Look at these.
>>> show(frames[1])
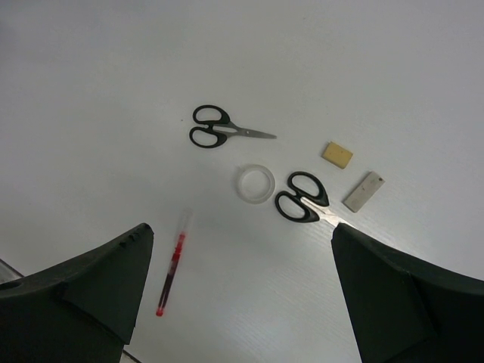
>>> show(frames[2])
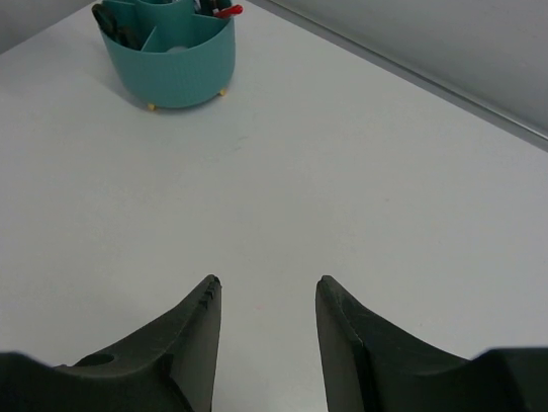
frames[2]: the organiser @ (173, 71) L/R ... left
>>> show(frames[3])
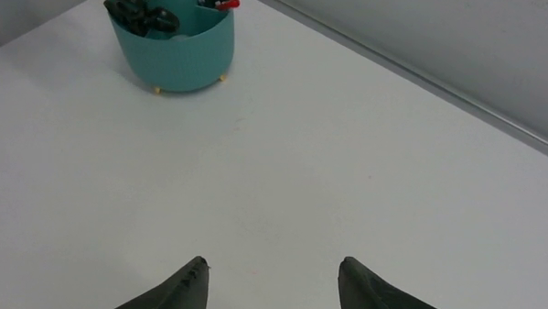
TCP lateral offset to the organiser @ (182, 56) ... left: 11 cm
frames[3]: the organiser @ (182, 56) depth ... 42 cm
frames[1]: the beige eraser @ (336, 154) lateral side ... right
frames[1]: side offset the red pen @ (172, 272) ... left: 9 cm
